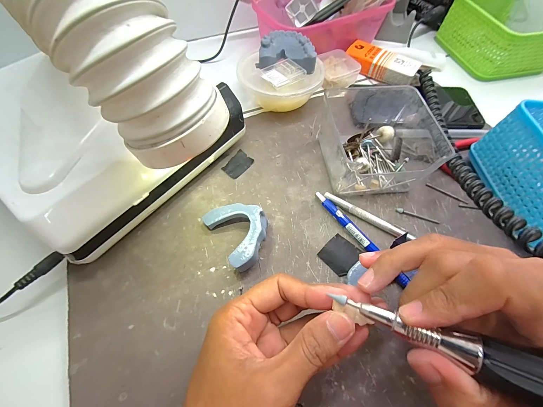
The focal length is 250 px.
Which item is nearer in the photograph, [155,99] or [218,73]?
[155,99]

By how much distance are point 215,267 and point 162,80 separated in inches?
6.03

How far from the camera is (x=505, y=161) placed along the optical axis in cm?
23.9

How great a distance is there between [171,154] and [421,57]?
0.409 m

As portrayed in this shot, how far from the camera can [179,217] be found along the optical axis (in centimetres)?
24.3

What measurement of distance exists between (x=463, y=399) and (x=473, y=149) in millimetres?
252

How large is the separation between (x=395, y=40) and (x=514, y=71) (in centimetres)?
17.3

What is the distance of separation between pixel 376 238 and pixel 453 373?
5.14 inches

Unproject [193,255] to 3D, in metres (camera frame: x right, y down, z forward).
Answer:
(-0.070, 0.046, 0.224)

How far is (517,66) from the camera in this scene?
35.8 centimetres

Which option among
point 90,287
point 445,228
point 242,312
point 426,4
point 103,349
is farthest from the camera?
point 426,4

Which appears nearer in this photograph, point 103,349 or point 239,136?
point 103,349

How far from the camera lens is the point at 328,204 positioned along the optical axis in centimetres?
24.5

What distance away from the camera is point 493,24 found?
1.083ft

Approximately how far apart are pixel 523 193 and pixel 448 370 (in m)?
0.198

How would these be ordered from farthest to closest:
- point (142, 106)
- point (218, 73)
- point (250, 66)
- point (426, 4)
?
1. point (426, 4)
2. point (218, 73)
3. point (250, 66)
4. point (142, 106)

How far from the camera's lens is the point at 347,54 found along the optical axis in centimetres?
35.5

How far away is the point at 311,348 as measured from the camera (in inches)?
5.24

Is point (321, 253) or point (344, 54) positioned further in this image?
point (344, 54)

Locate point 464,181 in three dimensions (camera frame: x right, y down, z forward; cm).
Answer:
(16.7, -1.9, 21.8)

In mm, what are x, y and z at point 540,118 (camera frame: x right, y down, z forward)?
(269, -85, 252)

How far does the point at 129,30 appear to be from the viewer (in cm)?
10.4

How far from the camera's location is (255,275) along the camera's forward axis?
218 millimetres
